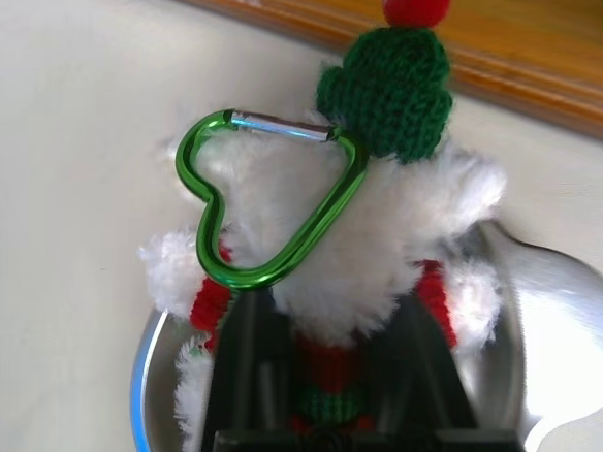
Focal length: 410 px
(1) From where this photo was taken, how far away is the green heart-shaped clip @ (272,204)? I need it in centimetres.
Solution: 8.1 cm.
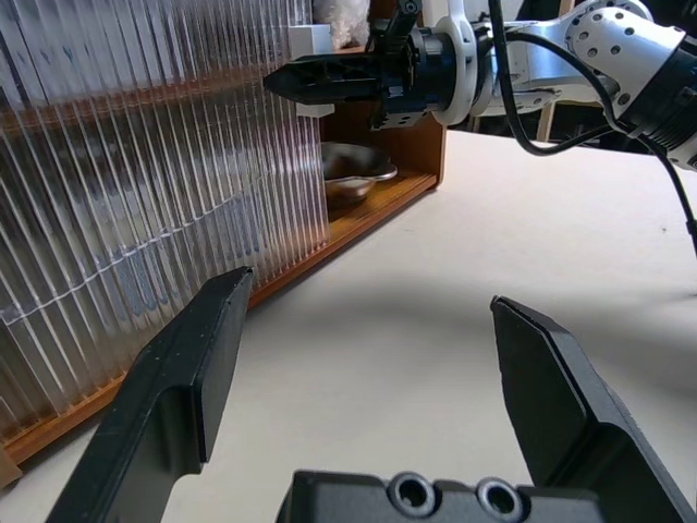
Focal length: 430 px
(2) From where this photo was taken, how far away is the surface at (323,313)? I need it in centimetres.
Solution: 31.6 cm.
